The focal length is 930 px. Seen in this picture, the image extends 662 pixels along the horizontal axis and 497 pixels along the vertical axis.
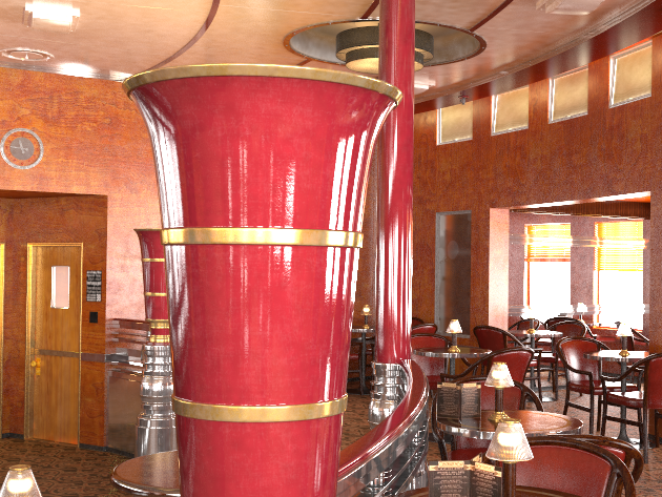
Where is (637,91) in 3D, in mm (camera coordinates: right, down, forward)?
(2621, -1341, 7849)

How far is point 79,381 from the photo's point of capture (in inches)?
363

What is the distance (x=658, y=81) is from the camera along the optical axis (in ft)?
24.6

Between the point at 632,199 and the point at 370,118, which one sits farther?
the point at 632,199

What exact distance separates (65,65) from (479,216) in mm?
4533

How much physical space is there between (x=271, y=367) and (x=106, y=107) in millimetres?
8288

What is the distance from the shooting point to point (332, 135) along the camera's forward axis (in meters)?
1.20

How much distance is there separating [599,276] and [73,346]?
19.8 ft

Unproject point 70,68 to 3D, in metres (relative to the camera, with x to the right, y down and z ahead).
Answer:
(-2.42, -1.67, 8.86)

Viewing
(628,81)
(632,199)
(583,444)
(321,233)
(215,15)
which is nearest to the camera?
(321,233)

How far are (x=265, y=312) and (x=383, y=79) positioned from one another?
4204 millimetres

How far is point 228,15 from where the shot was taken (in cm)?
684

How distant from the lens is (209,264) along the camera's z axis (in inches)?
47.3

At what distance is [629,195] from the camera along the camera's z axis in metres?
8.10

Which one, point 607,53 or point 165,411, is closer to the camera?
point 165,411

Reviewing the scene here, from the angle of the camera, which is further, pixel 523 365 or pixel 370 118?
pixel 523 365

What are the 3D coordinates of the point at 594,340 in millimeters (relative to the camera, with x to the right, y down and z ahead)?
(2284, 802, 7960)

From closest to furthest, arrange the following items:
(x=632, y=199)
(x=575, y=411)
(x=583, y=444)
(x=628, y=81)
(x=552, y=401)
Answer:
(x=583, y=444), (x=628, y=81), (x=575, y=411), (x=552, y=401), (x=632, y=199)

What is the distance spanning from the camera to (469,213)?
34.3 ft

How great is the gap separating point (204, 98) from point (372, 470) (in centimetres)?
167

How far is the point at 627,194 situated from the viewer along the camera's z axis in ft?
26.2

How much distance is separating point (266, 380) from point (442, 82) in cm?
814

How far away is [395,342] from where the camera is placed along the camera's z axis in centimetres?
518
